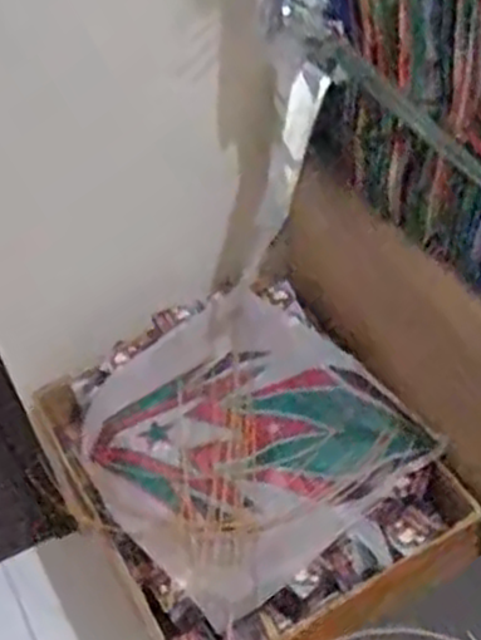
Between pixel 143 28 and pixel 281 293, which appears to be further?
pixel 281 293

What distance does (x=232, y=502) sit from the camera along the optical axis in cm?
110.9

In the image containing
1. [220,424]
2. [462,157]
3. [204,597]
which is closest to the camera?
[462,157]

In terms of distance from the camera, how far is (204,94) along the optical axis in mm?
1266

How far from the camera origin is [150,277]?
1457mm

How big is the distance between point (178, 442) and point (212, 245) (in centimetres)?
39.3

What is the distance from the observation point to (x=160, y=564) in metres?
1.090

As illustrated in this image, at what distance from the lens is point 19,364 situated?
1425mm

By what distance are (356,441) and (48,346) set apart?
0.542 meters

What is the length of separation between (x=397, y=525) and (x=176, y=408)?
0.348 meters

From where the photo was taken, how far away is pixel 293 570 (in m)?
1.087

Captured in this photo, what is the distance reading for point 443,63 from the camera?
0.893 metres

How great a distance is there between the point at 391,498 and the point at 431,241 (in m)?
0.341

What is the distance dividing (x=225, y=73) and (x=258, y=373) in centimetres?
41.0

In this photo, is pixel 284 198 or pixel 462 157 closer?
pixel 462 157

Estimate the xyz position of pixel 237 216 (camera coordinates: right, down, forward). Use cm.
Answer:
(-0.3, -15.9, 140.8)

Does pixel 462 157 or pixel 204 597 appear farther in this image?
pixel 204 597

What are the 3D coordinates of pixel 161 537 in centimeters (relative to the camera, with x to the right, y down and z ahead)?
(-10.0, 27.5, 110.5)

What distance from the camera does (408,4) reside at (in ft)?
2.879

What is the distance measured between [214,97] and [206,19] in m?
0.122

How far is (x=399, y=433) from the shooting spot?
3.813ft

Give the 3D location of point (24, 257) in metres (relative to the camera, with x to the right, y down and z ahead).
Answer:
(-0.298, -0.083, 1.269)

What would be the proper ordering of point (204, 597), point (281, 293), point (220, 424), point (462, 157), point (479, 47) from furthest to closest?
point (281, 293)
point (220, 424)
point (204, 597)
point (462, 157)
point (479, 47)
